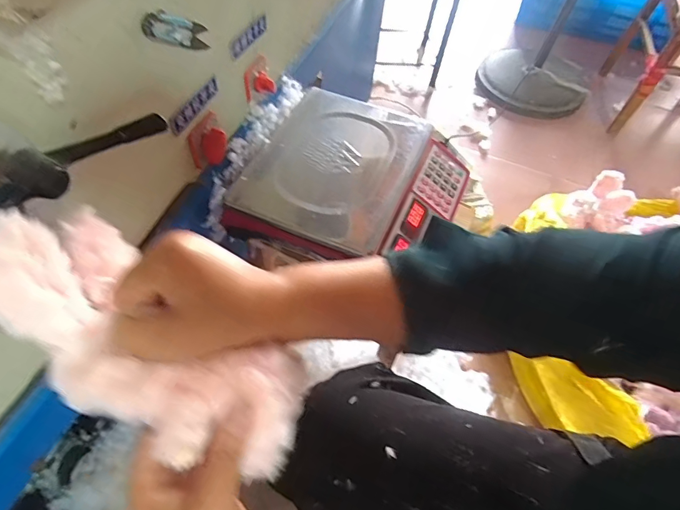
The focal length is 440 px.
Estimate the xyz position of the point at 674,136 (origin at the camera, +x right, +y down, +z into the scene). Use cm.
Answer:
(136.3, -48.2, 177.3)

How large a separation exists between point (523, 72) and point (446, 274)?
165.3cm

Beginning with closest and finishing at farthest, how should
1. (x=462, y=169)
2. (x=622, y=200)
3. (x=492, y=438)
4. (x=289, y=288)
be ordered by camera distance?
(x=289, y=288)
(x=492, y=438)
(x=462, y=169)
(x=622, y=200)

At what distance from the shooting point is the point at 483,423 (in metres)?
0.448

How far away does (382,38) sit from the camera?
1715 millimetres

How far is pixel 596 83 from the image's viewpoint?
1.765m

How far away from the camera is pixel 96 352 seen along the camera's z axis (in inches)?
9.61

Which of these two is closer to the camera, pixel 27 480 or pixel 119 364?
pixel 119 364

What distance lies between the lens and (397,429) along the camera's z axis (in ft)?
1.399

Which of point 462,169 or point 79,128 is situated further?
point 462,169

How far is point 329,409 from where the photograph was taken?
1.442 feet

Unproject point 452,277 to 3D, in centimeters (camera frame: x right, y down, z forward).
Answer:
(7.7, 1.5, 29.9)

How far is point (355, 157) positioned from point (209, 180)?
0.219m

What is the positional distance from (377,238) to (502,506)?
33.3 centimetres

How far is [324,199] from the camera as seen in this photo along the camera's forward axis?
0.614 m

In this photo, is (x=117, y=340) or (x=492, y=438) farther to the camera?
(x=492, y=438)

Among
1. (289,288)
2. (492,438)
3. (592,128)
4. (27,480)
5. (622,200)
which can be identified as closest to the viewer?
(289,288)

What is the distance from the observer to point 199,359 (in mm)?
251

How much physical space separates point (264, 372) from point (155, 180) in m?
0.432

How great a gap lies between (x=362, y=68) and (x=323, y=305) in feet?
4.383

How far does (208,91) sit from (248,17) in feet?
0.414

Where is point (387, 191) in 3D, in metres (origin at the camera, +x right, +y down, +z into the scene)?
(0.069, -0.093, 0.639)

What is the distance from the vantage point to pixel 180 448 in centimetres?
23.2
